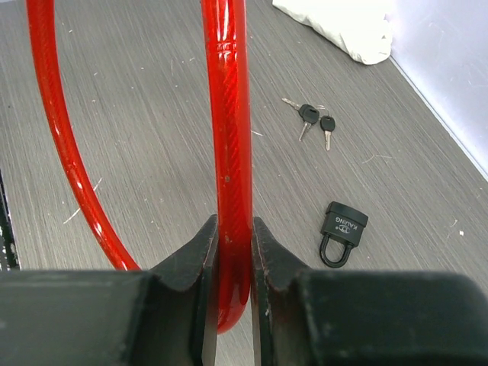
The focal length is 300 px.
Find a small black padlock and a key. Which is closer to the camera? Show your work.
Small black padlock: at (345, 224), depth ≈ 41.8 cm
Key: at (328, 122), depth ≈ 50.7 cm
Comparison: 41.8 < 50.7
Closer to the camera: small black padlock
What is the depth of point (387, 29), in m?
0.577
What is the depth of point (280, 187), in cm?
45.9
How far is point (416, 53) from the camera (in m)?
0.560
